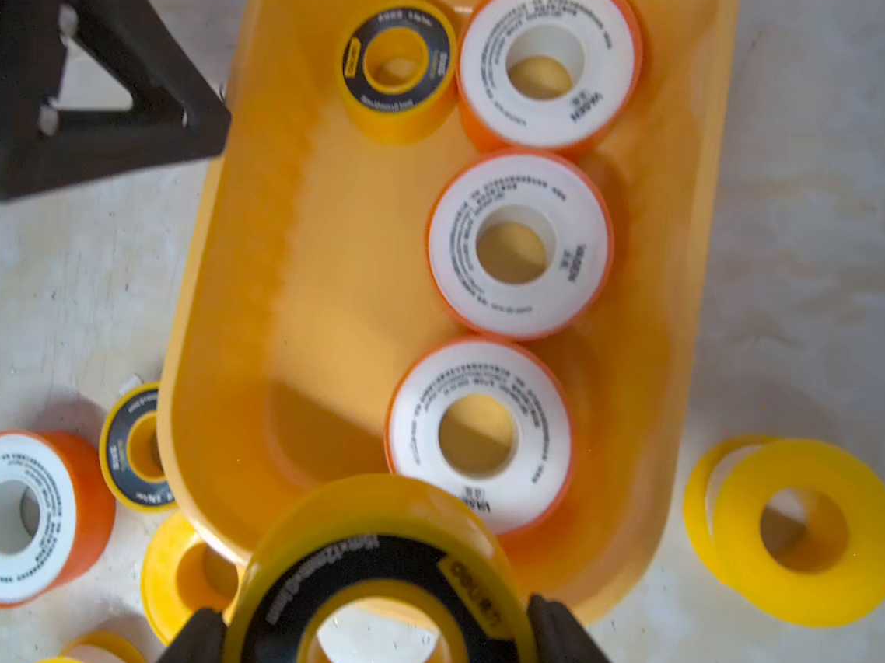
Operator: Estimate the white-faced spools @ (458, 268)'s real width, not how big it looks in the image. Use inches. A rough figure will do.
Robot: Something like 3 in.
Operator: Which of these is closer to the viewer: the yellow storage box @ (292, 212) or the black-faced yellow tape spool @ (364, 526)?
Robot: Pretty sure it's the black-faced yellow tape spool.
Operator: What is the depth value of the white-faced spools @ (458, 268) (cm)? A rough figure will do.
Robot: Depth: 22 cm.
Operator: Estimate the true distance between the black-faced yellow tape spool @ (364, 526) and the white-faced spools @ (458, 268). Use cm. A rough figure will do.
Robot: Looks like 15 cm.
